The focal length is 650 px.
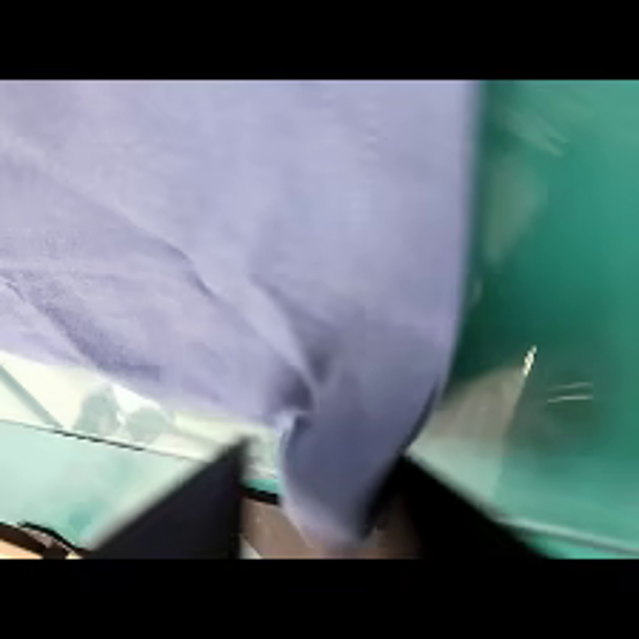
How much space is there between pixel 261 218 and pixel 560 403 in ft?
0.305

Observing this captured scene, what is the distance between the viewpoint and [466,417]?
191mm

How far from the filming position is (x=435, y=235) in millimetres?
146

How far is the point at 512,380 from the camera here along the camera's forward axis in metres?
0.174

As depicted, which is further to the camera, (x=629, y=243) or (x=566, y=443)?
(x=566, y=443)

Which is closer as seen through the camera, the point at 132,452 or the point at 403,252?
the point at 403,252

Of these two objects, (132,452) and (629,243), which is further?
(132,452)

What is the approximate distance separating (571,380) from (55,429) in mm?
237

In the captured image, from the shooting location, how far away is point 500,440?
19.3 cm

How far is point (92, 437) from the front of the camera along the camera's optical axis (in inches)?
12.11

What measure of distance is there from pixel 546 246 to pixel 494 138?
28mm

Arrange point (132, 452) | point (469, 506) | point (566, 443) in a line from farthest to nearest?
point (132, 452) → point (566, 443) → point (469, 506)

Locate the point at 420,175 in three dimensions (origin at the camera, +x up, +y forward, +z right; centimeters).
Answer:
(3.8, 13.7, 3.0)

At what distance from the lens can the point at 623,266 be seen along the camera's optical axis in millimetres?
137

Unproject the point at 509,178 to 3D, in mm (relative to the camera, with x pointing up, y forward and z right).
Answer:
(35, 130, 46)

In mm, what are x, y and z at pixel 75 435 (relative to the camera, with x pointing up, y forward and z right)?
(-38, 313, -96)

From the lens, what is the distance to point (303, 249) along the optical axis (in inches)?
6.50

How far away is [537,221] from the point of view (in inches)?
5.32

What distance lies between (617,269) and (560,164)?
0.029 m

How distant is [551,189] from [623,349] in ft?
0.157

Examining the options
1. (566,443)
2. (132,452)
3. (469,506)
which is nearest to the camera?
(469,506)

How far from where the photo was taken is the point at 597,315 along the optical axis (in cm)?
14.8

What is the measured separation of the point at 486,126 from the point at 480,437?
3.96 inches
